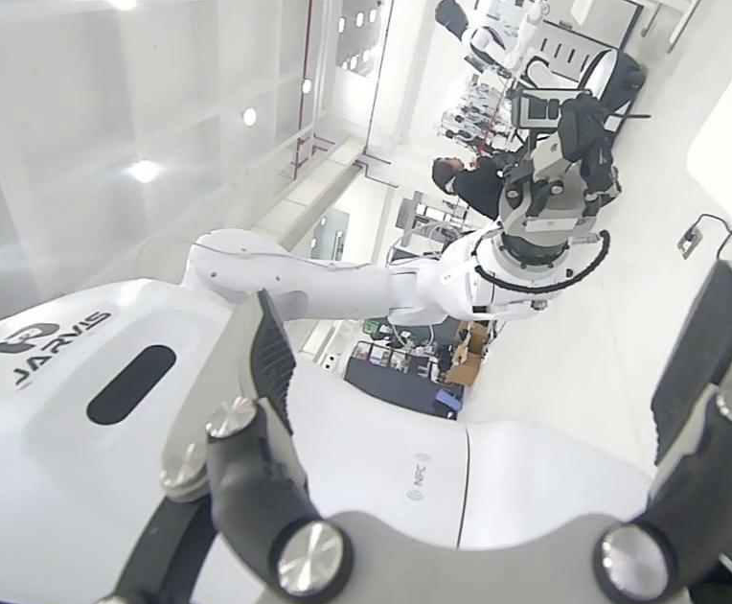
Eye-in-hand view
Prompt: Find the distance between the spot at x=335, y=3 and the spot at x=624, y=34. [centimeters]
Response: 498.1cm.

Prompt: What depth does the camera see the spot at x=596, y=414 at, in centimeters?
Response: 196.2cm.

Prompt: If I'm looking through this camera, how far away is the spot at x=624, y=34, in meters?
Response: 2.651m.

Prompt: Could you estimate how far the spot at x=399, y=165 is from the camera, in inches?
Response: 266.1in.

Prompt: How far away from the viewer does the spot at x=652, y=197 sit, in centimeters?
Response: 191.3cm.

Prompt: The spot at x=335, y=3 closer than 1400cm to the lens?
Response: Yes.

